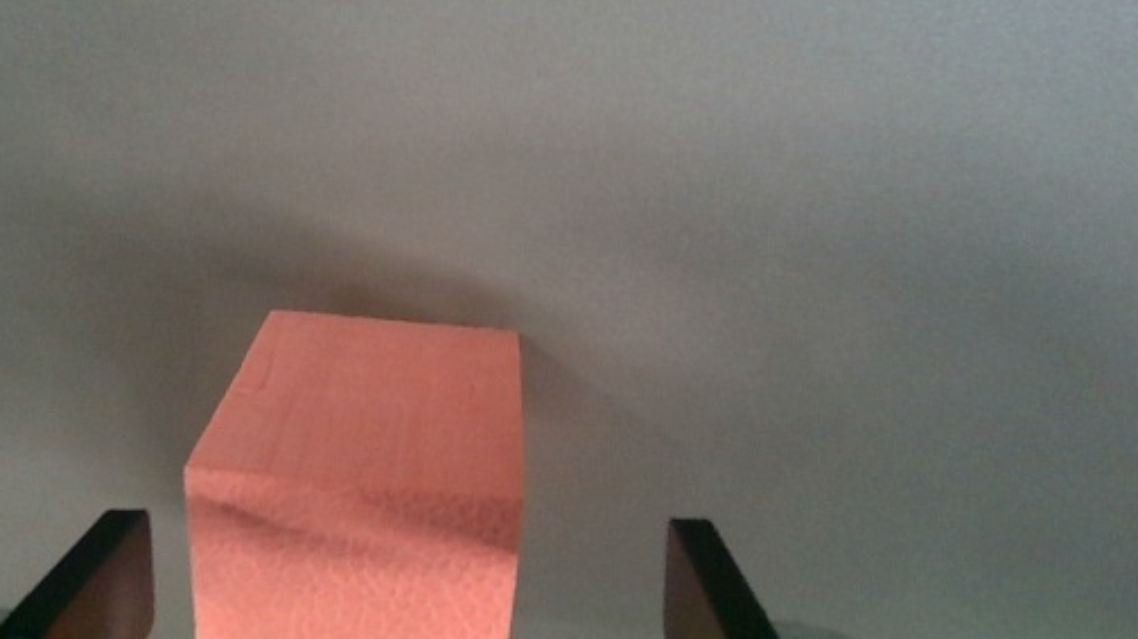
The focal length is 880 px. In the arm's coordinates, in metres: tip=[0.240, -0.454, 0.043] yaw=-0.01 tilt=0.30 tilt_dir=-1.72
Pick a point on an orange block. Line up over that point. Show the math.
Orange block: pixel (357, 522)
Spot straight below the gripper: (410, 561)
Gap right in the picture ≈ -0.006 m
Gap up in the picture ≈ 0.021 m
Picture right, in the arm's axes = (cos(yaw), sin(yaw)) = (cos(-0.01), sin(-0.01)) = (1.000, -0.010)
Picture up, in the arm's axes = (-sin(yaw), cos(yaw)) = (0.010, 1.000)
Move = gap right × picture right + gap up × picture up = -0.006 × (1.000, -0.010) + 0.021 × (0.010, 1.000) = (-0.006, 0.021) m
Target = tip + move = (0.240, -0.454) + (-0.006, 0.021) = (0.234, -0.433) m
Distance to move = √((-0.006)² + 0.021²) = 0.022 m
Already lined up (within 0.02 m)? 0.022 ≥ 0.02, so no
